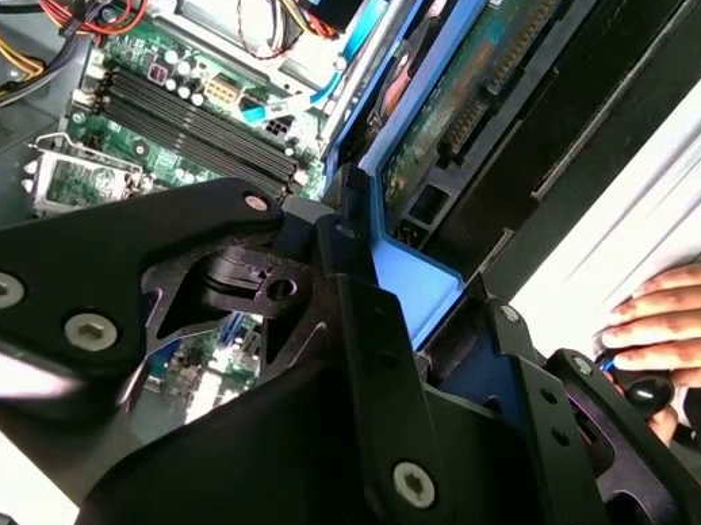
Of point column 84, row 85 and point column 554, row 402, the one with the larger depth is point column 84, row 85.
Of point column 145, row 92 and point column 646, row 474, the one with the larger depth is point column 145, row 92.
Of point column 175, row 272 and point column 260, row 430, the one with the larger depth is point column 175, row 272.
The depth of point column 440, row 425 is 8.5 centimeters.
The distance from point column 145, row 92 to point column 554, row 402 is 32.7 centimeters.
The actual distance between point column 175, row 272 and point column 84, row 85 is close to 29.4 centimeters.
